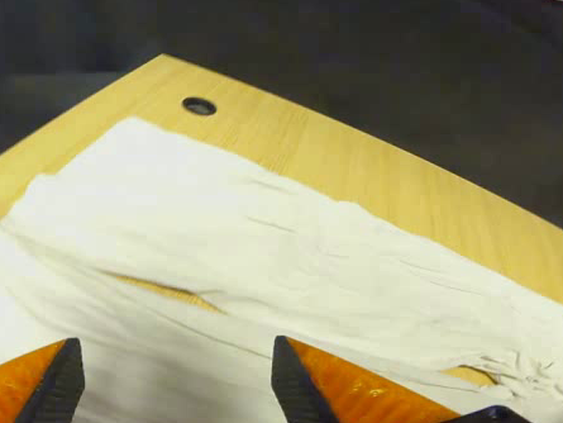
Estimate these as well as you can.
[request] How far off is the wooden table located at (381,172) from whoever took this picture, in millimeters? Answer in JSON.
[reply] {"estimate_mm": 644}
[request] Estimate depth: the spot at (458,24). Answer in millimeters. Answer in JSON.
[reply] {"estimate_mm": 503}
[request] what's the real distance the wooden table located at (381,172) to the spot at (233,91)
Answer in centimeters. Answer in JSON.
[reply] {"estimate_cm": 29.3}
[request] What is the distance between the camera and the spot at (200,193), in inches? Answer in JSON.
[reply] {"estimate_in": 17.7}
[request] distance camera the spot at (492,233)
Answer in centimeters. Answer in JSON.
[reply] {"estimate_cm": 61.1}
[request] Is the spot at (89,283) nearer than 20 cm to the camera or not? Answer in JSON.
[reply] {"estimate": false}
